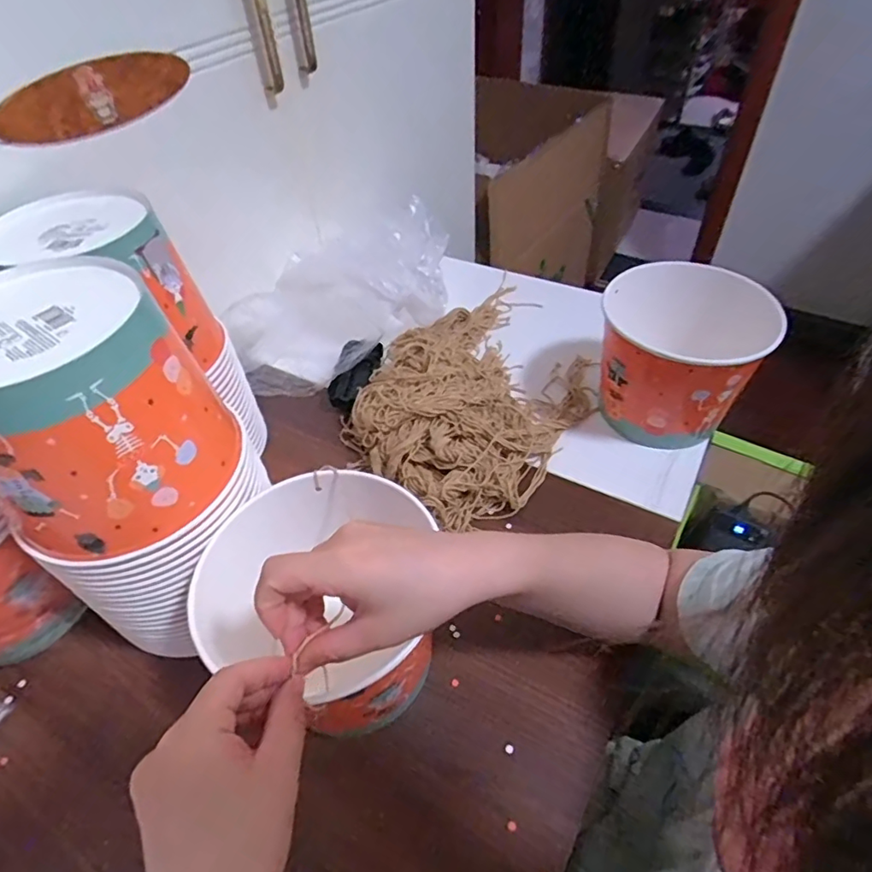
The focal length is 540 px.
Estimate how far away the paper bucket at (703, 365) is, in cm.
58.3
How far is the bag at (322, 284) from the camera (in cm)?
69.5
